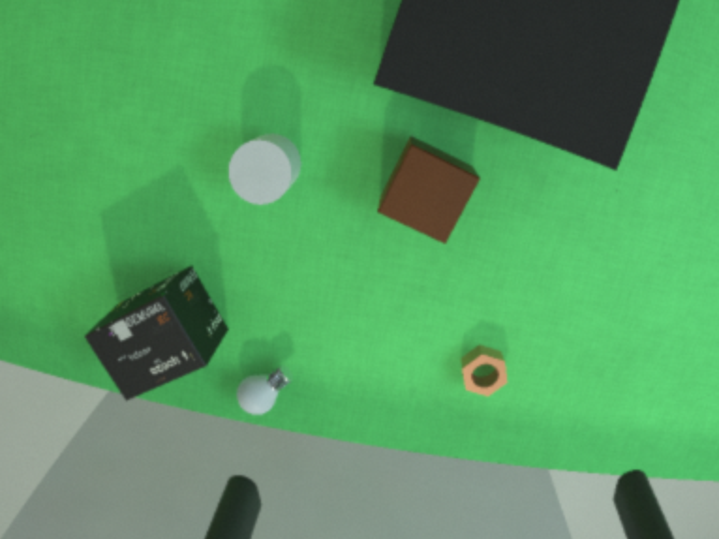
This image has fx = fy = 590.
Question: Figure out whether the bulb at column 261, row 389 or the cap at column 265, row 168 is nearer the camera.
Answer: The cap

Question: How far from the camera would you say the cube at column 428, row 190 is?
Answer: 28 centimetres

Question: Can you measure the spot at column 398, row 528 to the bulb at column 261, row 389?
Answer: 49 centimetres

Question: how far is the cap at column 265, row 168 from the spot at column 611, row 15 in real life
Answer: 18 centimetres

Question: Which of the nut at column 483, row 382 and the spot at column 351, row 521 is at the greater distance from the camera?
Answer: The spot at column 351, row 521

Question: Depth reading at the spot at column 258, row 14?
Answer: 29 centimetres

